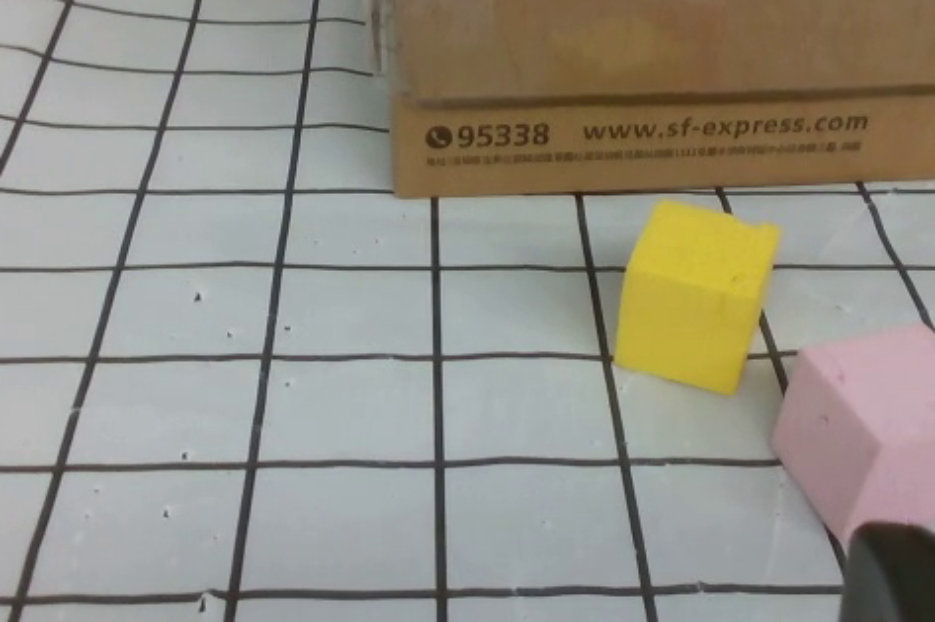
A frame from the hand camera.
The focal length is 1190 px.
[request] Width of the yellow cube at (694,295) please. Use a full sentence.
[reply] To grasp the yellow cube at (694,295), the gripper must open about 1.4 inches.
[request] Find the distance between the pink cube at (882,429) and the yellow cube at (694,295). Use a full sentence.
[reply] Between the pink cube at (882,429) and the yellow cube at (694,295), the distance is 2.3 inches.
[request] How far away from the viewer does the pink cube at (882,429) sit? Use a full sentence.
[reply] The pink cube at (882,429) appears at a camera distance of 10.6 inches.
